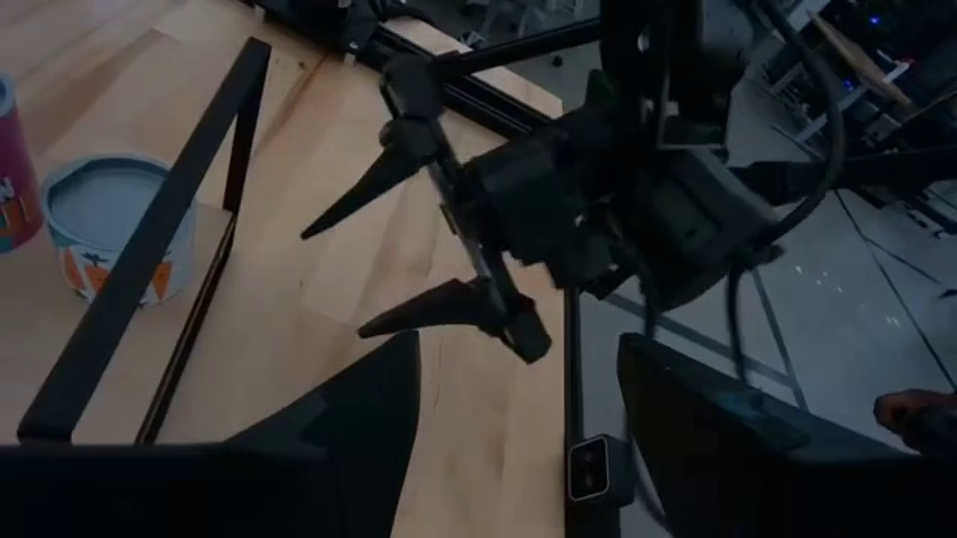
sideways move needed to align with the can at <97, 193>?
8.3in left.
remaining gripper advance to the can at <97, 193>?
5.9in.
